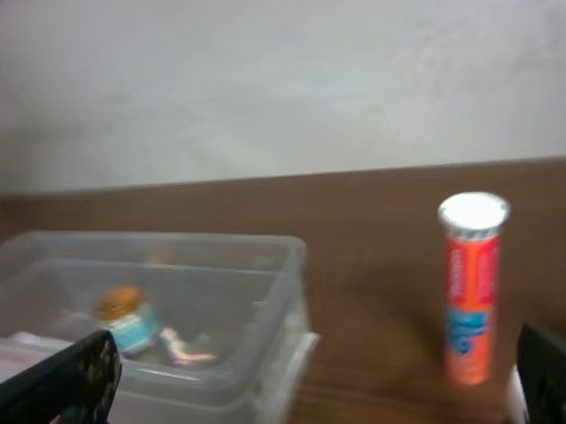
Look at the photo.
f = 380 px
> Would the surface at (x=53, y=32) be more than 0.26 metres from the camera in this shot? Reply YES or NO.
YES.
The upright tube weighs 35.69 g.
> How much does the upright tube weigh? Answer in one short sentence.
The upright tube weighs 35.69 g.
> Is the orange tube at (x=472, y=289) farther from the camera than the surface at (x=551, y=107), or is it the other way around?
The surface at (x=551, y=107).
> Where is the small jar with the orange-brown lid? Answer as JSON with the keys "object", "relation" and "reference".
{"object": "small jar", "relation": "in", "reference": "clear plastic bin"}
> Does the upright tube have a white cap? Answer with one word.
Yes
> Is the gap between the camera and the container at (x=277, y=318) smaller than 0.47 metres? Reply YES or NO.
YES.
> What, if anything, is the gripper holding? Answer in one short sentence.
The gripper is not holding anything.
